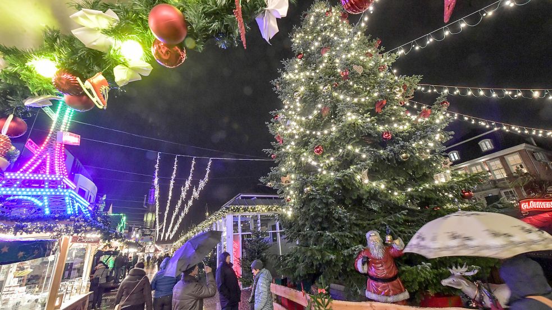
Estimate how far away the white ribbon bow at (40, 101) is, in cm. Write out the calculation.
Opposite edges: (24, 104), (62, 98)
Real span ≈ 29.3 cm
Apparent span = √((62 - 24)² + (104 - 98)²) = 38 px
Focal length ≈ 220 px
Distance from the camera = focal length · real span / apparent span = 220 · 29.3 / 38 = 169.6 cm
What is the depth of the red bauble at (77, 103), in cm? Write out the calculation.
Opposite edges: (65, 103), (94, 103)
Real span ≈ 22.1 cm
Apparent span = 94 - 65 = 29 px
Distance from the camera = focal length · real span / apparent span = 220 · 22.1 / 29 = 167.7 cm
